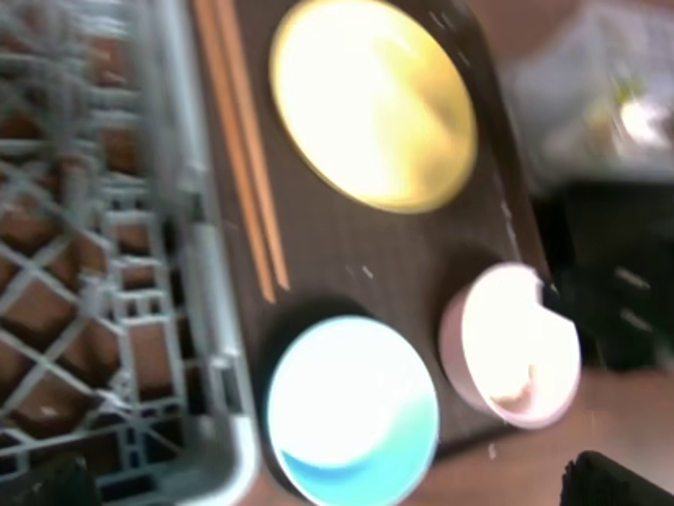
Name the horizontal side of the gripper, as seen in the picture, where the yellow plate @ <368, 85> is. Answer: right
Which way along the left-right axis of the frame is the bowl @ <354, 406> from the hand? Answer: right
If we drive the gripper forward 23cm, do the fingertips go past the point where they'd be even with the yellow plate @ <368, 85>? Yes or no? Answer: no
